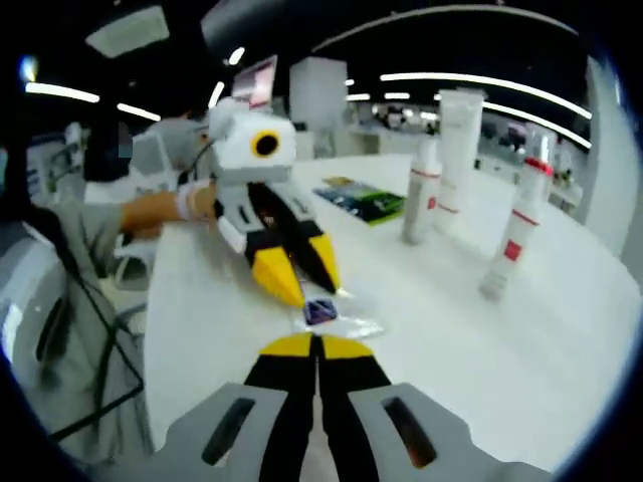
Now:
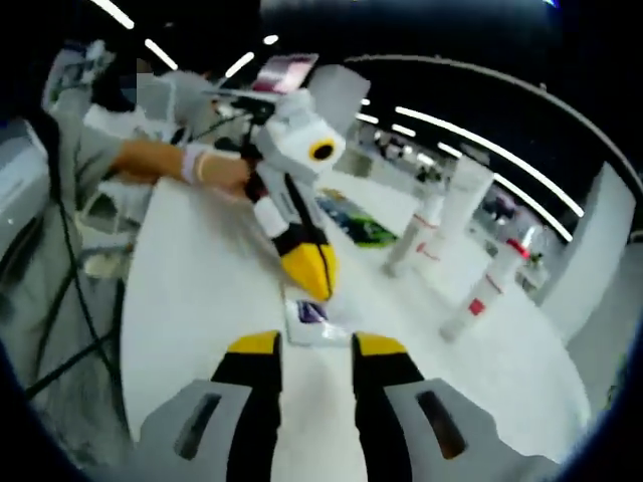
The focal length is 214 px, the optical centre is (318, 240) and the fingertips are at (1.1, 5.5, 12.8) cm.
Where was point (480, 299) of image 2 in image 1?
[514, 239]
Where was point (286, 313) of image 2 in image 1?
[293, 319]
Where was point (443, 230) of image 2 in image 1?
[450, 177]
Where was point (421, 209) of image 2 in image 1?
[415, 161]
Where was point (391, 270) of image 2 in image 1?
[410, 238]
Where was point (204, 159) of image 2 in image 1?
[194, 194]
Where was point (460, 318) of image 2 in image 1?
[496, 269]
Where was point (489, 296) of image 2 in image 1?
[524, 232]
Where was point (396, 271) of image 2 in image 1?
[416, 237]
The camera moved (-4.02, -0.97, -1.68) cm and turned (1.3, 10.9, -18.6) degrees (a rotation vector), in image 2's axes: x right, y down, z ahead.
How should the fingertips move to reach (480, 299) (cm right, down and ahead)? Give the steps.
Match in image 1: (514, 239)
Lens distortion: large, but it mostly cancels out here
Corrected for the turn = (514, 239) rotated by (-1.3, -10.9, 18.6) degrees = (442, 292)
Shift in x = 442 - 480 = -38 px
Pixels from centre = 442 - 318 = 124 px
Depth = (focal length * move right - pixels from centre * move ahead) / shift = (214 * (-4.02) - 124 * (-1.68)) / (-38) = (-860.28 - (-208.32)) / (-38) = -651.96 / (-38) = 17.2 cm
Right of the camera: about 17.2 cm
Down from the camera: about 6.3 cm
Offset = (right, down, depth) - fingertips = (17.2, 6.3, 17.2) - (1.1, 5.5, 12.8) = (16.1, 0.8, 4.4) cm
If I closed now, would that point be between the fingertips? no
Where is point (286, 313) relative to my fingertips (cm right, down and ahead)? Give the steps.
Match in image 1: (293, 319)
Lens distortion: small
Corrected for the turn = (293, 319) rotated by (-1.3, -10.9, 18.6) degrees = (224, 309)
Shift in x = 224 - 286 = -62 px
Pixels from centre = 224 - 318 = -94 px
Depth = (focal length * move right - pixels from centre * move ahead) / shift = (214 * (-4.02) - (-94) * (-1.68)) / (-62) = (-860.28 - 157.92) / (-62) = -1018.2 / (-62) = 16.4 cm
Right of the camera: about -2.6 cm
Down from the camera: about 6.0 cm
Offset = (right, down, depth) - fingertips = (-2.6, 6.0, 16.4) - (1.1, 5.5, 12.8) = (-3.7, 0.5, 3.6) cm
If I closed now, would that point be between the fingertips? no
